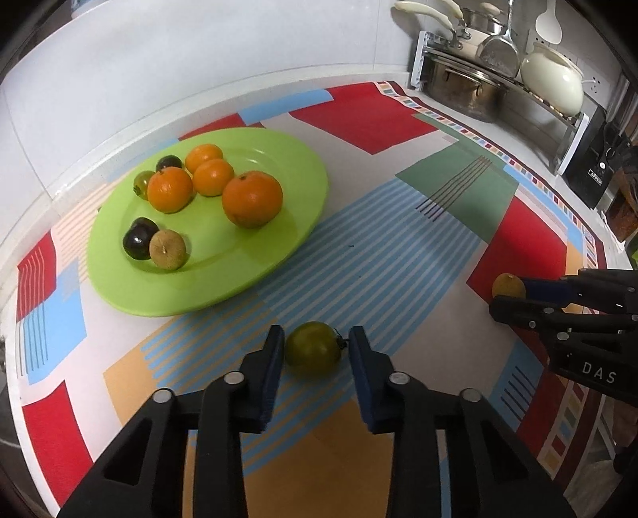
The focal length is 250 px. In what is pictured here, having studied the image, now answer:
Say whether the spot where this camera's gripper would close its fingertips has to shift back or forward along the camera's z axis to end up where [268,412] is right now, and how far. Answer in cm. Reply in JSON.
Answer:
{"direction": "back", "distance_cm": 5.7}

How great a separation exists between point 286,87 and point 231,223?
26.4cm

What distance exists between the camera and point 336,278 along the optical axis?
15.2 cm

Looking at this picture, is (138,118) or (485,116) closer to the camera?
(138,118)

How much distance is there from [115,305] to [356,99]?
421 mm

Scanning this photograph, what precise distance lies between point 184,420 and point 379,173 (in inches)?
9.22

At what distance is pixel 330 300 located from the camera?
14.3cm

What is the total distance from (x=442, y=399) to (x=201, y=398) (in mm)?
85

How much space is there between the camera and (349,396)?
114 millimetres

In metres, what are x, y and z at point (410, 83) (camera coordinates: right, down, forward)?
(0.228, -0.452, 0.429)

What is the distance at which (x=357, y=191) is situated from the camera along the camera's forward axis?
199mm

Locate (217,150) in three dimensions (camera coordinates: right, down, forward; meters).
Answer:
(-0.090, -0.110, 0.191)

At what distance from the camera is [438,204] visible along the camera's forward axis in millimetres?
195

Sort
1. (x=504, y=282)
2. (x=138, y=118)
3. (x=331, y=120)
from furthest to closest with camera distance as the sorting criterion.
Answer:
(x=331, y=120)
(x=138, y=118)
(x=504, y=282)

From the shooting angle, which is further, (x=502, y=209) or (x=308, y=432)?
(x=502, y=209)

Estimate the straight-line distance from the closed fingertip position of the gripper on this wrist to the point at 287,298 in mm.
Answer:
28

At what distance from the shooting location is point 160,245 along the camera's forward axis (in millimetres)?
131

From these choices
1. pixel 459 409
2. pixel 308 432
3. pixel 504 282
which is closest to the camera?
pixel 459 409

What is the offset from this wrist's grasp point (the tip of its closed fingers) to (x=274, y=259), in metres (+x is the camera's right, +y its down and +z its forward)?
(-0.023, -0.041, 0.006)

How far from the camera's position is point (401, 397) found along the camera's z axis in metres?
0.07

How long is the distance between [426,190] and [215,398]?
0.23 m

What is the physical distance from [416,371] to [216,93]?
363mm

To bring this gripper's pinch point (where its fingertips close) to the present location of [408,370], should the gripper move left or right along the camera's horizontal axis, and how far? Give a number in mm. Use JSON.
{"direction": "right", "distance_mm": 51}

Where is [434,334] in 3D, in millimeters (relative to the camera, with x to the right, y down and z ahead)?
(71, 39, 131)

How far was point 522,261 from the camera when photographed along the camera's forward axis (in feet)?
0.54

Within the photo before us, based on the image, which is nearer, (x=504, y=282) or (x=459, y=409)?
(x=459, y=409)

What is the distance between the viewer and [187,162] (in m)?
0.19
